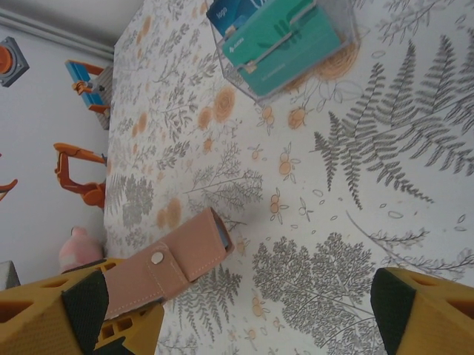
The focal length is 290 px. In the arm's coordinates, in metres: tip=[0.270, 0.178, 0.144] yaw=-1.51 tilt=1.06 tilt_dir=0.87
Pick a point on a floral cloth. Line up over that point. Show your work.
Floral cloth: pixel (341, 180)
Spot straight below the gripper: (413, 259)
Offset right in the picture ≈ -0.043 m
Offset up in the picture ≈ 0.053 m
Picture right, in the arm's axes = (cos(yaw), sin(yaw)) = (cos(-1.51), sin(-1.51)) = (0.061, -0.998)
Picture up, in the arm's axes = (-sin(yaw), cos(yaw)) = (0.998, 0.061)
Move = offset right * picture right + offset up * picture up = -0.043 * (0.061, -0.998) + 0.053 * (0.998, 0.061) = (0.050, 0.046) m
New position = tip + move = (0.270, 0.178) + (0.050, 0.046) = (0.320, 0.224) m
Length of the move = sqrt(0.050^2 + 0.046^2) = 0.068 m
Lined up to begin with (within 0.02 m)? 0.068 >= 0.02, so no
